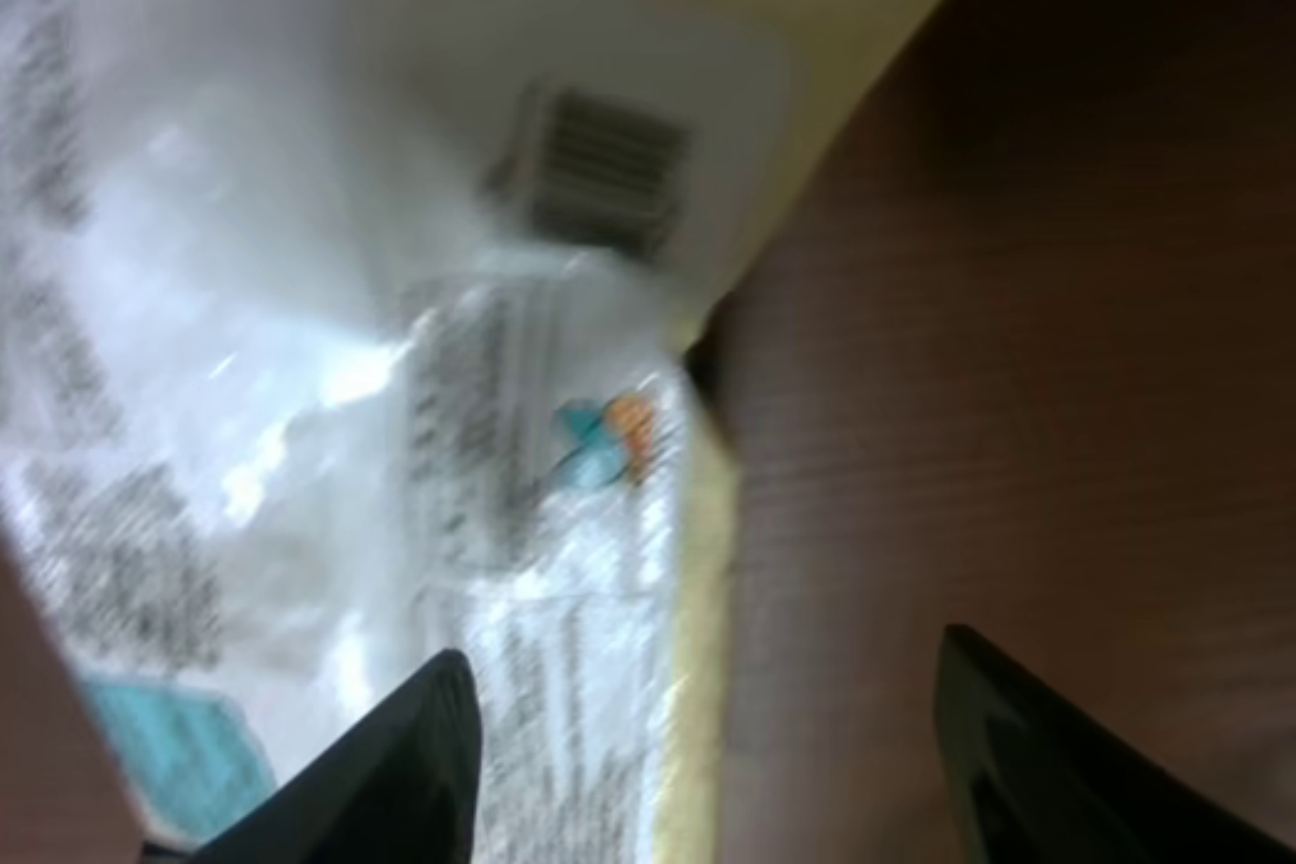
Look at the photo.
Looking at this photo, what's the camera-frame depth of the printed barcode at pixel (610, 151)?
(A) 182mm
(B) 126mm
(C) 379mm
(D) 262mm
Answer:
(B) 126mm
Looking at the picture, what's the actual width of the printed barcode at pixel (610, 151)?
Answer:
22mm
